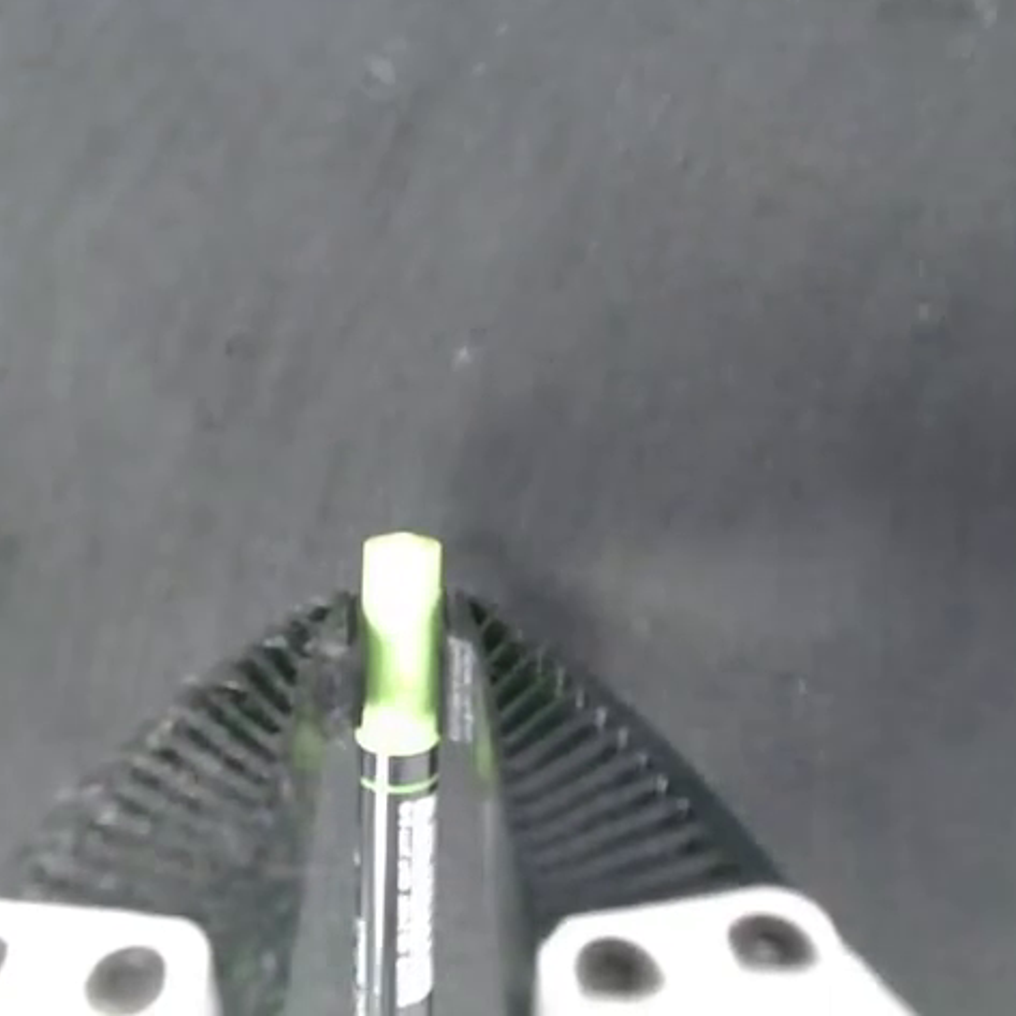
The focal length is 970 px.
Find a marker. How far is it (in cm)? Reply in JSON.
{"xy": [400, 598], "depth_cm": 12.7}
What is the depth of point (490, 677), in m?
0.114
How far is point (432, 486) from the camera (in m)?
0.133
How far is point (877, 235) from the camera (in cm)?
11.0
